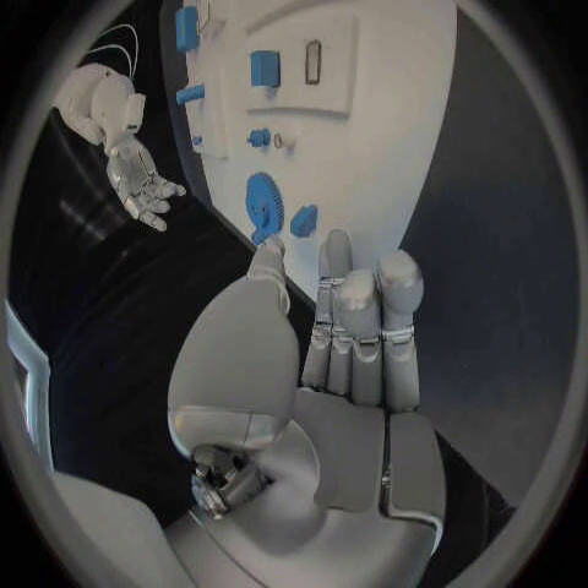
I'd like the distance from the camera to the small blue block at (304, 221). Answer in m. The camera is 0.129m from the small blue block at (304, 221).
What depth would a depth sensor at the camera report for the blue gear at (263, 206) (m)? It's about 0.168m away.
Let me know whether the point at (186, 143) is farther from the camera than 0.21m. Yes.
